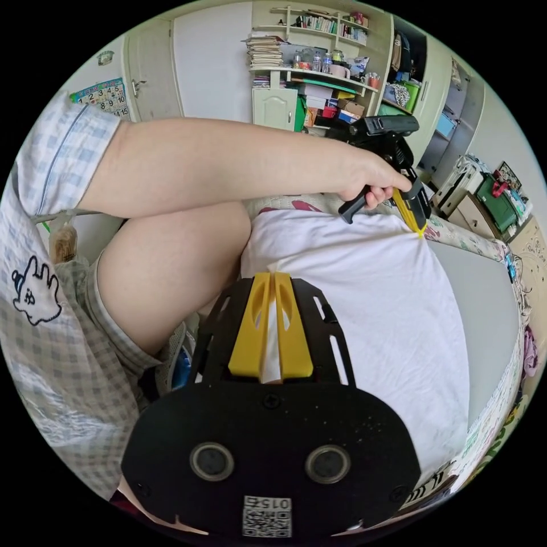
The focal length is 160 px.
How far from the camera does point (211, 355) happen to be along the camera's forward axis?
6.3cm

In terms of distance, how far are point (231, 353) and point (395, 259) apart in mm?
255

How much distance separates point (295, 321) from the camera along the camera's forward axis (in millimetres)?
80

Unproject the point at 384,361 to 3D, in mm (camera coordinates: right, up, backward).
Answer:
(124, -95, -140)

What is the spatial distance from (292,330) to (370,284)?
0.157 metres

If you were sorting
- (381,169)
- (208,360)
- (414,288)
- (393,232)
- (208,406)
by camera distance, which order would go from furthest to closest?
(393,232), (414,288), (381,169), (208,360), (208,406)

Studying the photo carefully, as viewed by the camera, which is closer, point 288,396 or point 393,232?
point 288,396

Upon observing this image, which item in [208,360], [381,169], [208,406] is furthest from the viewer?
[381,169]

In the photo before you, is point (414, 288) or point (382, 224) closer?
point (414, 288)

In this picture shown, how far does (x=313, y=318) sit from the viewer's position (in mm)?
81

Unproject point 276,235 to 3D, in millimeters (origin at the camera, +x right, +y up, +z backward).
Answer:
(3, 57, -219)

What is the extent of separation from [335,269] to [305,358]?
0.489ft

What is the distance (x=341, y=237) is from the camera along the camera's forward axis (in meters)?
0.215

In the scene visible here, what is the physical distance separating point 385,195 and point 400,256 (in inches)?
3.85

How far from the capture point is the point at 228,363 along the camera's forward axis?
0.200 feet

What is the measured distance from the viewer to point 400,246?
0.216 m

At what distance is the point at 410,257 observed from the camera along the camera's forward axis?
0.208 m

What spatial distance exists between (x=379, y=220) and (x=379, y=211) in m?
0.056

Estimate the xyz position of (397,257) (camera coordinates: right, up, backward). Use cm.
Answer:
(19.3, 2.9, -20.5)

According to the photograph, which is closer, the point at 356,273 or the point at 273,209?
the point at 356,273

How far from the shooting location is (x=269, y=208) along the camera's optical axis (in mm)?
250

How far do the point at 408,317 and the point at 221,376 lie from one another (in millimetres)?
226

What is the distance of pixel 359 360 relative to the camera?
5.57 inches
